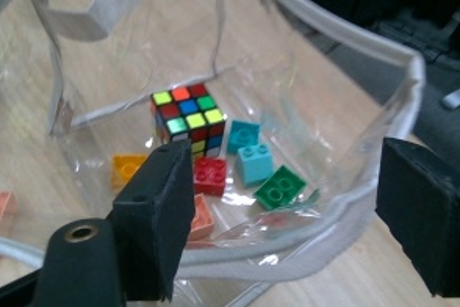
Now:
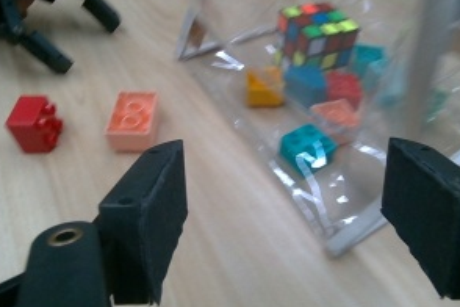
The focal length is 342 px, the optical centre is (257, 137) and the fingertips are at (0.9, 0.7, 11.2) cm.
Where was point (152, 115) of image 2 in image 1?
[3, 216]
